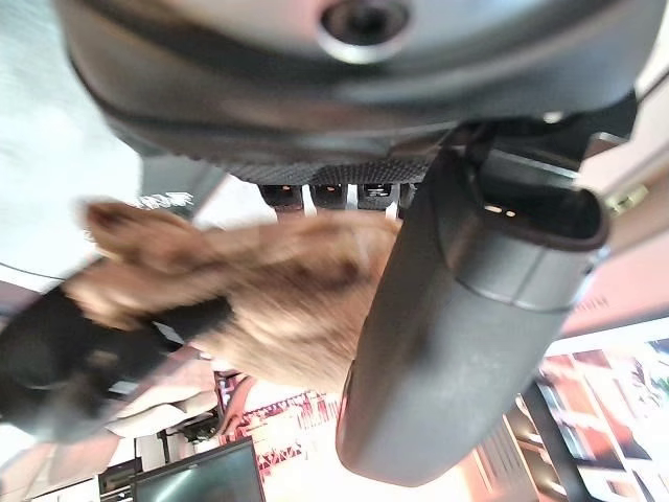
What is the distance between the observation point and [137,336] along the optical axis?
7.21 inches

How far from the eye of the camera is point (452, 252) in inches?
2.29

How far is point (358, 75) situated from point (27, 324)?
0.261 meters

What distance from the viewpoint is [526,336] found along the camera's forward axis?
0.063 m

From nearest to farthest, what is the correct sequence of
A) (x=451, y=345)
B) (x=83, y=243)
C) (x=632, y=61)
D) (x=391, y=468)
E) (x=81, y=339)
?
(x=632, y=61) → (x=451, y=345) → (x=391, y=468) → (x=81, y=339) → (x=83, y=243)

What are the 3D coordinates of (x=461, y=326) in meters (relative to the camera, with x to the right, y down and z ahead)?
(0.022, 0.013, 0.063)

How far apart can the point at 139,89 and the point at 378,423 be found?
0.283ft

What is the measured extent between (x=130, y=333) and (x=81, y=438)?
0.283 feet

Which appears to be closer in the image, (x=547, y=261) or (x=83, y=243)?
(x=547, y=261)

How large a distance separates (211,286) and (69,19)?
12.1cm

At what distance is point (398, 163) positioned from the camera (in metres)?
0.076

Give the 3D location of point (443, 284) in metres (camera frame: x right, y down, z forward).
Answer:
(0.018, 0.004, 0.060)

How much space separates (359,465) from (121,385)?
0.570 feet

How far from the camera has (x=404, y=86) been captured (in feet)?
0.158

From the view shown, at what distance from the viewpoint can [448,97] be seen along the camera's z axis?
4.9cm

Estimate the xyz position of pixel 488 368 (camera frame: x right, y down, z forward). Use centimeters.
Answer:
(3.0, 2.3, 6.7)

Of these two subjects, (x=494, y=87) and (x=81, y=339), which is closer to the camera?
(x=494, y=87)

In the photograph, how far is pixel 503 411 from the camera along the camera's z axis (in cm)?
7.7

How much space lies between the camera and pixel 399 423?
0.079 m

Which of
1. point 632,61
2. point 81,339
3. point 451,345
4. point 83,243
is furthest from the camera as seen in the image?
point 83,243

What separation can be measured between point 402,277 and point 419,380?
2.4 centimetres

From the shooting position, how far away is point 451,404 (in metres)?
0.073
